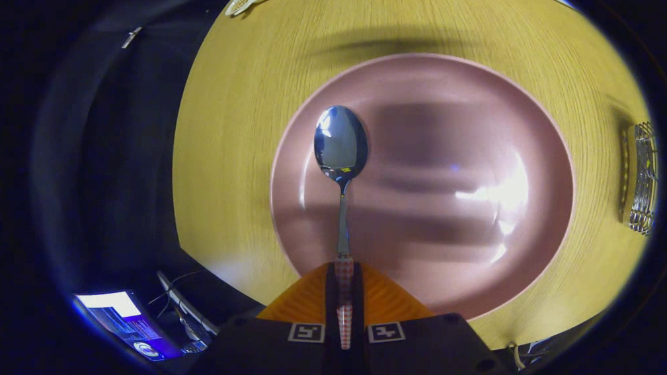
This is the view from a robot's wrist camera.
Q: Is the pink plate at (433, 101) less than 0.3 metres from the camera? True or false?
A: true
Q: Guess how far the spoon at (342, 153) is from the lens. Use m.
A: The range from the camera to the spoon at (342, 153) is 0.154 metres.
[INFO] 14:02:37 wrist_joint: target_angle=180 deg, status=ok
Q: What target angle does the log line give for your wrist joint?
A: The log line gives a target angle of 180 degrees.
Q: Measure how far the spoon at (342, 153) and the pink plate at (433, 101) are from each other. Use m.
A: The distance separating the spoon at (342, 153) and the pink plate at (433, 101) is roughly 0.079 metres.
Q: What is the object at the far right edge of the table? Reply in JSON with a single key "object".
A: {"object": "shiny metal wire item"}
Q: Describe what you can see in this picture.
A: A gripper with orange fingers holds a metal spoon over a pink plate on a light wooden table, with a lit screen off to the lower left.
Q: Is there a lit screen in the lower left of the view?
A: Yes, a lit screen is visible in the lower left.
